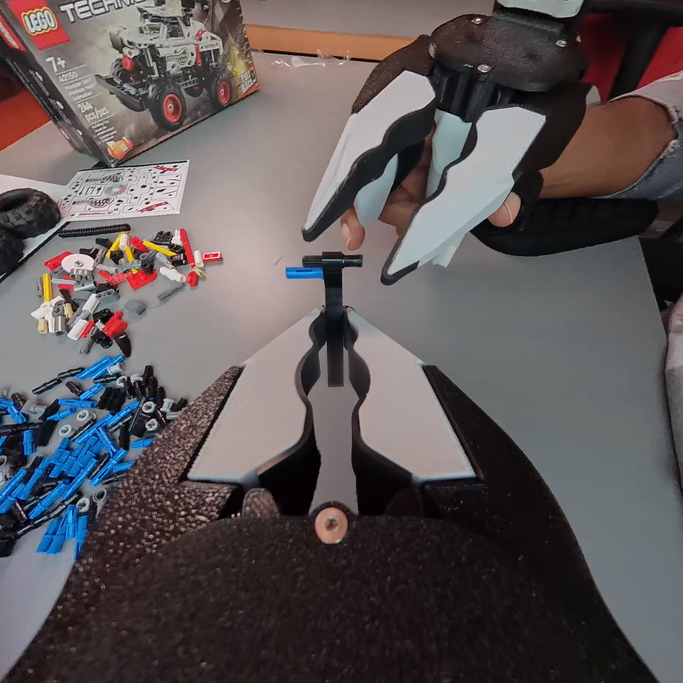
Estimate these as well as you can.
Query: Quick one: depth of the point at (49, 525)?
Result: around 163mm
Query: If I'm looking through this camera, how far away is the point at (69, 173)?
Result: around 350mm
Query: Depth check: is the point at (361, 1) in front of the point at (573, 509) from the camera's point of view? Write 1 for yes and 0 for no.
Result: 0
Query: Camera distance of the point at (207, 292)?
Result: around 254mm
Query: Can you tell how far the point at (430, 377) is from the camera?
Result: around 92mm
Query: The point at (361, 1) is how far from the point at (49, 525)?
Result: around 911mm
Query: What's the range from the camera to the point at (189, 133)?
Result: around 393mm
